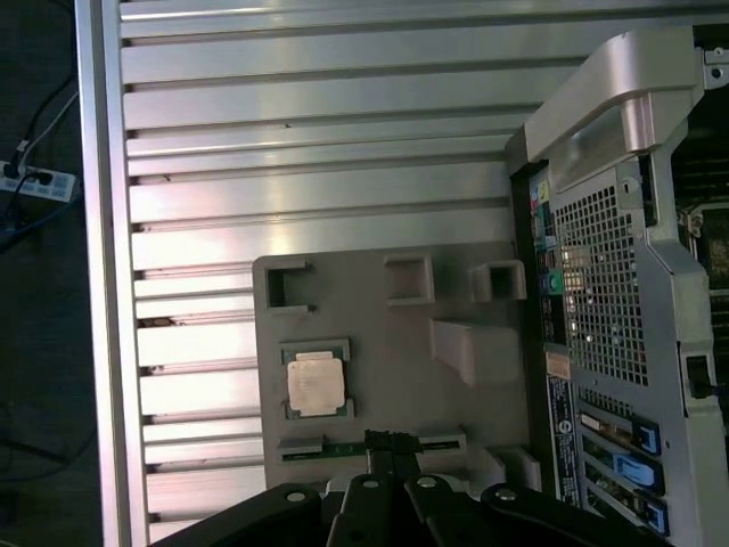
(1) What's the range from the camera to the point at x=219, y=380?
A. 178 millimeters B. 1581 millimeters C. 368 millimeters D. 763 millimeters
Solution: C. 368 millimeters
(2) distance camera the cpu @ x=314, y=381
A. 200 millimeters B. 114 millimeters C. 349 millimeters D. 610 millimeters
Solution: C. 349 millimeters
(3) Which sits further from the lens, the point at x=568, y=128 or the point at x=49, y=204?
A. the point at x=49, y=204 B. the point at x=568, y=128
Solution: A. the point at x=49, y=204
